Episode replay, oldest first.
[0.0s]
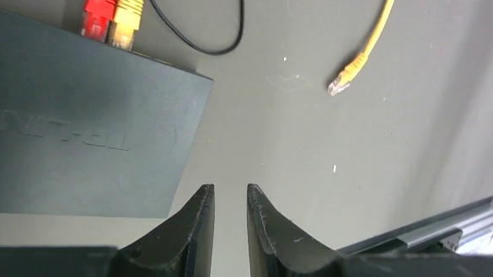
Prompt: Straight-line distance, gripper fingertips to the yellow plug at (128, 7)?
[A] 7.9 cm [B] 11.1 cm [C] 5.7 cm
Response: [B] 11.1 cm

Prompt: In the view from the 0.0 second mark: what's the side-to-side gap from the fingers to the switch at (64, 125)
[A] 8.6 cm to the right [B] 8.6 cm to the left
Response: [B] 8.6 cm to the left

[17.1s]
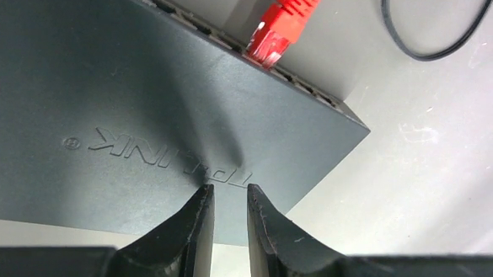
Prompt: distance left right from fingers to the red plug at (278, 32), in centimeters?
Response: 1.7 cm to the right

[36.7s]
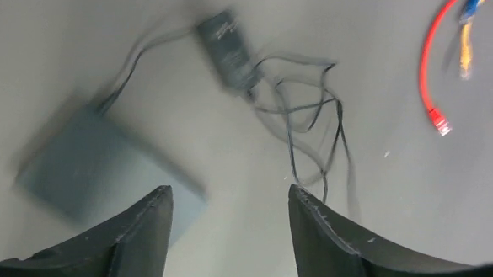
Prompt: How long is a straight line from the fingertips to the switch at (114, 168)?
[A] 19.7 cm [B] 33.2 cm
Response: [A] 19.7 cm

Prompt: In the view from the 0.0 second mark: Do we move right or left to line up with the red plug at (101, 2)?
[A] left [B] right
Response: [A] left

